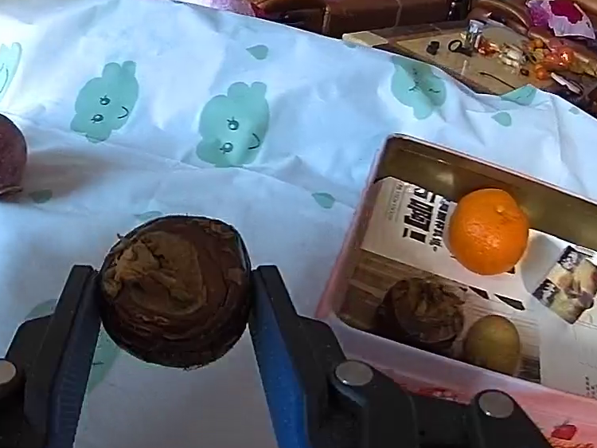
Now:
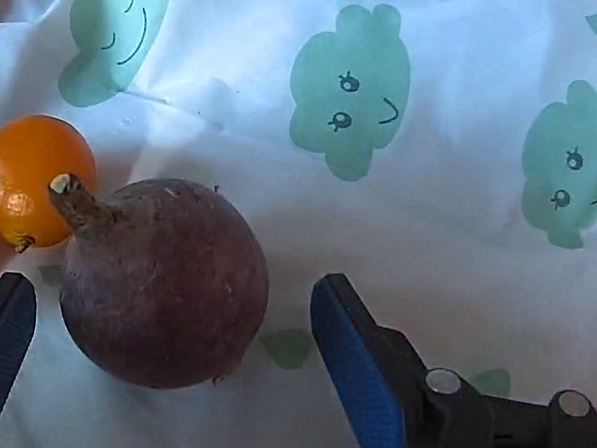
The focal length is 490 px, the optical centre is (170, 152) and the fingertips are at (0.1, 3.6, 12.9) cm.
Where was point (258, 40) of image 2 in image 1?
[61, 83]
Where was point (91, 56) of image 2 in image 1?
out of view
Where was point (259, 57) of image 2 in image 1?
[61, 92]
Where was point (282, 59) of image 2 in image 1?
[72, 92]
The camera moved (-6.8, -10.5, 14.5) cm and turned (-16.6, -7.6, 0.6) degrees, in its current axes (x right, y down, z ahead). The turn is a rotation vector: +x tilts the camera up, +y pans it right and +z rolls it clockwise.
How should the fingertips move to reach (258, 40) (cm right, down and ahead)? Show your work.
Same point in image 1: (61, 83)
Lens distortion: small
Without the rotation = (61, 83) rotated by (16.6, 7.6, -0.6) degrees = (120, -68)
Parallax in x = 120 − 258 = -138 px
Pixels from centre = 120 − 170 = -50 px
Depth = (focal length × move right − pixels from centre × move ahead) / parallax = (490 × (-6.8) − (-50) × 14.5) / (-138) = (-3332 − (-725)) / (-138) = -2607 / (-138) = 18.9 cm
Right of the camera ≈ 3.5 cm
Down from the camera ≈ -4.4 cm
Offset = (right, down, depth) − fingertips = (3.5, -4.4, 18.9) − (0.1, 3.6, 12.9) = (3.4, -8.0, 6.0) cm
Would the fingertips close on that exact spot? no
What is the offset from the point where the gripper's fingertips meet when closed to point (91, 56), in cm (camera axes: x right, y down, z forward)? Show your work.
Same point in image 1: out of view, so can't triangulate
Estimated depth ≈ 19.5 cm
Right of the camera = (x − centre x) × depth / focal length = (91 − 170) × 19.5 / 490 = -3.1 cm
Down from the camera = (y − centre y) × depth / focal length = (56 − 152) × 19.5 / 490 = -3.8 cm
Offset = (right, down, depth) − fingertips = (-3.1, -3.8, 19.5) − (0.1, 3.6, 12.9) = (-3.2, -7.4, 6.6) cm
Would the fingertips close on that exact spot? no
